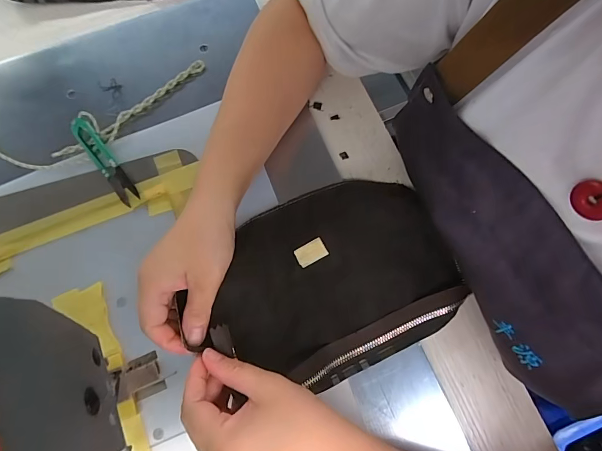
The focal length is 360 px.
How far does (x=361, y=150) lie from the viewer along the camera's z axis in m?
0.379

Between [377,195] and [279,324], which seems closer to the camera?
[279,324]

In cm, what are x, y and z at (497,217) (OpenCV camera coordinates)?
(13.9, -0.6, 25.7)

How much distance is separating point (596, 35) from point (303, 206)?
0.763ft

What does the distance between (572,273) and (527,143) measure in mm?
84

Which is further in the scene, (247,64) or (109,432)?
(247,64)

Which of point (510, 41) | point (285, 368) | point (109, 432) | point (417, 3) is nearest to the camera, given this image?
point (109, 432)

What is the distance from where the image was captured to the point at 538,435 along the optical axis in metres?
0.307

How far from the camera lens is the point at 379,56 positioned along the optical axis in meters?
0.334

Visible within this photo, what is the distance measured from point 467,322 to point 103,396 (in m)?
0.291

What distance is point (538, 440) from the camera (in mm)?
306

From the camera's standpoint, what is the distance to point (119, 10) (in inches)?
17.20

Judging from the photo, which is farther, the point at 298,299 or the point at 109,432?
the point at 298,299

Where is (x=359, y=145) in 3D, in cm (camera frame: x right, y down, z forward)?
(6.1, -8.3, 38.1)

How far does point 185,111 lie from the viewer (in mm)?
382

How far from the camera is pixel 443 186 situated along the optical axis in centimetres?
28.4

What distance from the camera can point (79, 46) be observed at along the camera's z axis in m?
0.395

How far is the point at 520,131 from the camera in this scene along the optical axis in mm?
232

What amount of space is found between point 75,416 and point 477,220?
27.3 centimetres

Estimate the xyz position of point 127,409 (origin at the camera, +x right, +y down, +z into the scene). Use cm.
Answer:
(-14.5, 15.4, 30.5)

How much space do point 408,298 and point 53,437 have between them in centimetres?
26.9

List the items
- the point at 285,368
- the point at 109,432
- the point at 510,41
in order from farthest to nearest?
the point at 285,368 > the point at 510,41 > the point at 109,432

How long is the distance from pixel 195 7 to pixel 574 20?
370 millimetres
